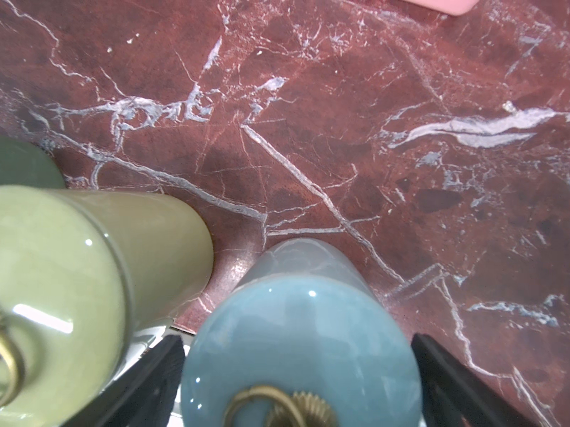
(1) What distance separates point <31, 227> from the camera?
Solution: 81 millimetres.
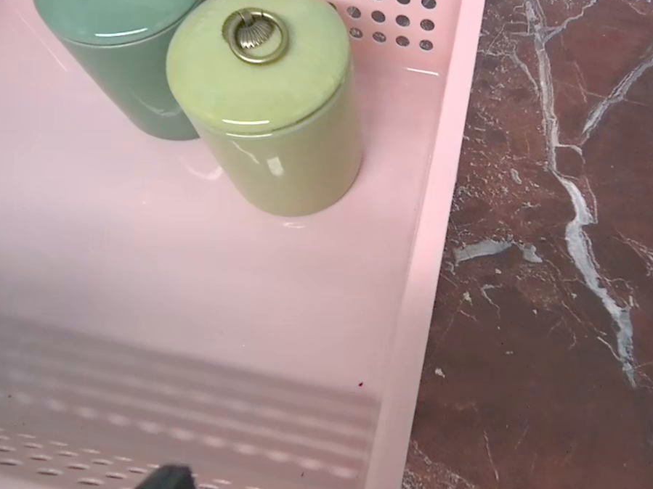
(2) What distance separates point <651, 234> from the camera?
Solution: 253 millimetres.
